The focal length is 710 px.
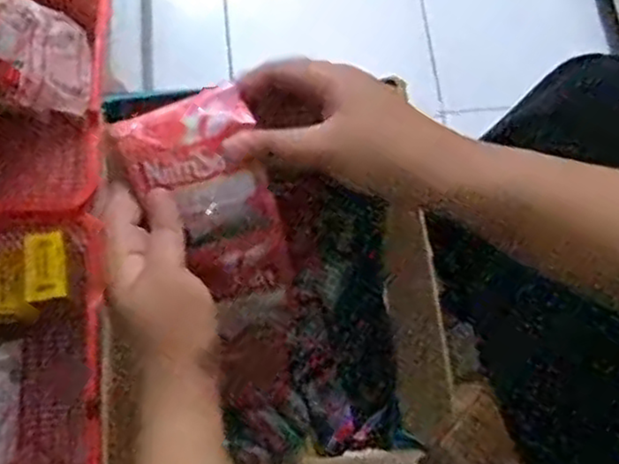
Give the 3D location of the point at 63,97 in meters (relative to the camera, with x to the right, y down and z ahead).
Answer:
(-0.290, -0.158, 0.805)

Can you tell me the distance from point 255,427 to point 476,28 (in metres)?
0.66

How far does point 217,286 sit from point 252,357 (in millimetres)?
435

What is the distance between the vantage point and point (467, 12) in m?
1.07

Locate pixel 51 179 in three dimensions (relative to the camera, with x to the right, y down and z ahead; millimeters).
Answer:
(-302, -62, 808)

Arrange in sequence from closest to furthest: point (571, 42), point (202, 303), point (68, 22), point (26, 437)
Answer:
point (202, 303) → point (26, 437) → point (68, 22) → point (571, 42)

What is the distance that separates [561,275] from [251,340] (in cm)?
51.3

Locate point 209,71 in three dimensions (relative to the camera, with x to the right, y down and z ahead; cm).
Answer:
(-19.1, -30.4, 131.4)

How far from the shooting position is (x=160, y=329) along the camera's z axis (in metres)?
0.37

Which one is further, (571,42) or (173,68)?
(173,68)

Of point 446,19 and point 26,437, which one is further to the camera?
point 446,19

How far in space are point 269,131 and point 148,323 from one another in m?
0.12

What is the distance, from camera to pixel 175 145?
14.96 inches

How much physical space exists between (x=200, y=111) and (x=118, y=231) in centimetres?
8.1

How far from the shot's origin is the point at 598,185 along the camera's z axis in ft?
1.26

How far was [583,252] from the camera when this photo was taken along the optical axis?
0.39m

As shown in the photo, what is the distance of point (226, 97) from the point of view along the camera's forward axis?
15.52 inches

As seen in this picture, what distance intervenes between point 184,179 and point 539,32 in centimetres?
81.7

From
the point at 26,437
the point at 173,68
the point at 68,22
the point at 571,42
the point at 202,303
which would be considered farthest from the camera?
the point at 173,68

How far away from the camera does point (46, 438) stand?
75.9cm

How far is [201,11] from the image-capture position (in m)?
1.30

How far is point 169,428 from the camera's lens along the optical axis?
0.35 meters

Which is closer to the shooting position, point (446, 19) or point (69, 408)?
point (69, 408)
